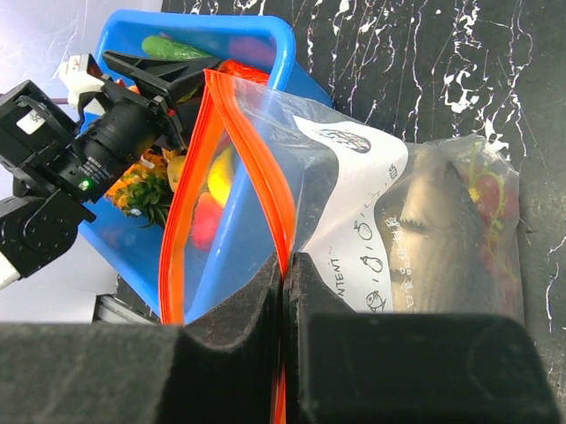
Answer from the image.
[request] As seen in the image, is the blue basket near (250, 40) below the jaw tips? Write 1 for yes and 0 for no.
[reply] 0.
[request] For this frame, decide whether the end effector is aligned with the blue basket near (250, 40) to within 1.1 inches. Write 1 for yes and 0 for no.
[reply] 0
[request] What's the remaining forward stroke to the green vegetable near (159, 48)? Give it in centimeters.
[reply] 39.4 centimeters.
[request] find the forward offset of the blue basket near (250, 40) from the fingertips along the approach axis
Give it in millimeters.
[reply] 287 millimeters.
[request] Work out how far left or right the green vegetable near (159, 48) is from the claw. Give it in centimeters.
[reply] 17.2 centimeters to the left.
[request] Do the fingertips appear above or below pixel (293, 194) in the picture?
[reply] Below.
